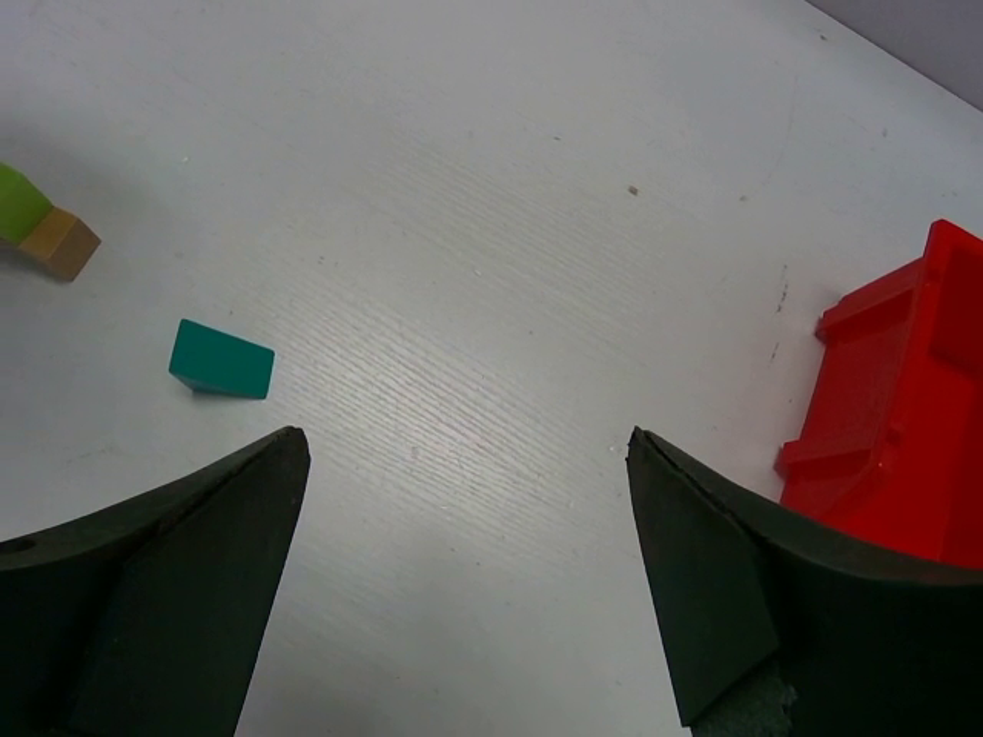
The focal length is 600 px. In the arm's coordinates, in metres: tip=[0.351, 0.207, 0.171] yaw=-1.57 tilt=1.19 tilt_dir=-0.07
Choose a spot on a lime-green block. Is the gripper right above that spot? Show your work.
Lime-green block: pixel (25, 206)
Where the gripper would land: (425, 502)
Offset right in the image ≈ -0.183 m
Offset up in the image ≈ 0.119 m
Image right, in the arm's axes = (cos(yaw), sin(yaw)) = (cos(-1.57), sin(-1.57)) = (0.001, -1.000)
Image up, in the arm's axes = (-sin(yaw), cos(yaw)) = (1.000, 0.001)
Move = offset right × image right + offset up × image up = -0.183 × (0.001, -1.000) + 0.119 × (1.000, 0.001) = (0.119, 0.183) m
Target = tip + move = (0.351, 0.207) + (0.119, 0.183) = (0.470, 0.390) m
Distance to move = √(0.119² + 0.183²) = 0.218 m
Lined up (within 0.02 m)? 0.218 ≥ 0.02, so no
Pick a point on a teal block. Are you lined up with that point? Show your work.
Teal block: pixel (212, 361)
Where the gripper would land: (425, 502)
Offset right in the image ≈ -0.100 m
Offset up in the image ≈ 0.058 m
Image right, in the arm's axes = (cos(yaw), sin(yaw)) = (cos(-1.57), sin(-1.57)) = (0.001, -1.000)
Image up, in the arm's axes = (-sin(yaw), cos(yaw)) = (1.000, 0.001)
Move = offset right × image right + offset up × image up = -0.100 × (0.001, -1.000) + 0.058 × (1.000, 0.001) = (0.058, 0.100) m
Target = tip + move = (0.351, 0.207) + (0.058, 0.100) = (0.409, 0.307) m
Distance to move = √(0.058² + 0.100²) = 0.116 m
Lined up (within 0.02 m)? 0.116 ≥ 0.02, so no
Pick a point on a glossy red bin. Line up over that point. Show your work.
Glossy red bin: pixel (882, 467)
Where the gripper would land: (425, 502)
Offset right in the image ≈ 0.191 m
Offset up in the image ≈ 0.012 m
Image right, in the arm's axes = (cos(yaw), sin(yaw)) = (cos(-1.57), sin(-1.57)) = (0.001, -1.000)
Image up, in the arm's axes = (-sin(yaw), cos(yaw)) = (1.000, 0.001)
Move = offset right × image right + offset up × image up = 0.191 × (0.001, -1.000) + 0.012 × (1.000, 0.001) = (0.012, -0.191) m
Target = tip + move = (0.351, 0.207) + (0.012, -0.191) = (0.363, 0.016) m
Distance to move = √(0.012² + (-0.191)²) = 0.191 m
Lined up already (within 0.02 m)? 0.191 ≥ 0.02, so no
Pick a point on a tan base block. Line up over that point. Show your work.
Tan base block: pixel (63, 241)
Where the gripper would land: (425, 502)
Offset right in the image ≈ -0.172 m
Offset up in the image ≈ 0.110 m
Image right, in the arm's axes = (cos(yaw), sin(yaw)) = (cos(-1.57), sin(-1.57)) = (0.001, -1.000)
Image up, in the arm's axes = (-sin(yaw), cos(yaw)) = (1.000, 0.001)
Move = offset right × image right + offset up × image up = -0.172 × (0.001, -1.000) + 0.110 × (1.000, 0.001) = (0.110, 0.172) m
Target = tip + move = (0.351, 0.207) + (0.110, 0.172) = (0.461, 0.379) m
Distance to move = √(0.110² + 0.172²) = 0.204 m
Lined up already (within 0.02 m)? 0.204 ≥ 0.02, so no
